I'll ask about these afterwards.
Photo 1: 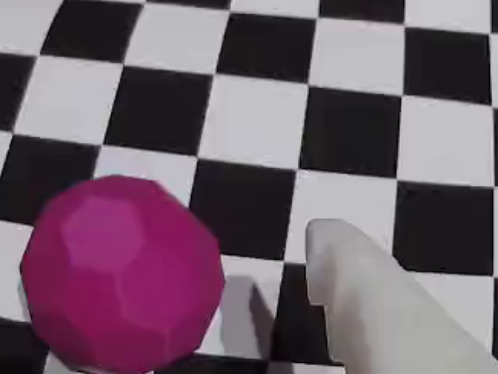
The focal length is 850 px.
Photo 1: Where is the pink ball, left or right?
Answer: left
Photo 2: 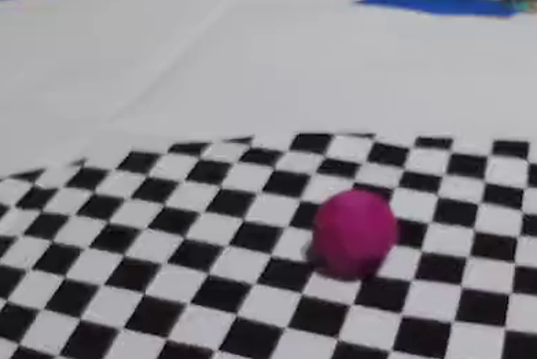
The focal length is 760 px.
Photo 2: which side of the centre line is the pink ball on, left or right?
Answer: right
